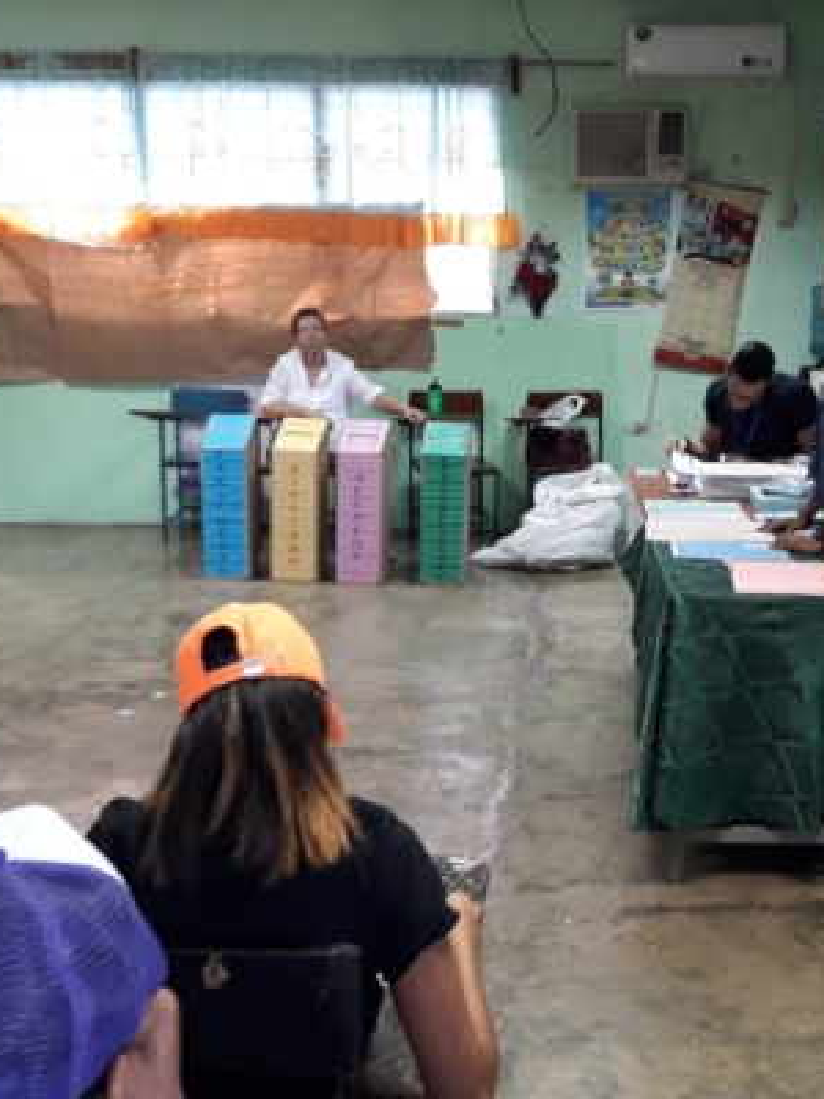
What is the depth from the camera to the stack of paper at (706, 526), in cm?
451.2
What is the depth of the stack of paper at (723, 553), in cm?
416.8
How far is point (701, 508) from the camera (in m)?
4.81
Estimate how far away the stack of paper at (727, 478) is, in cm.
525.8
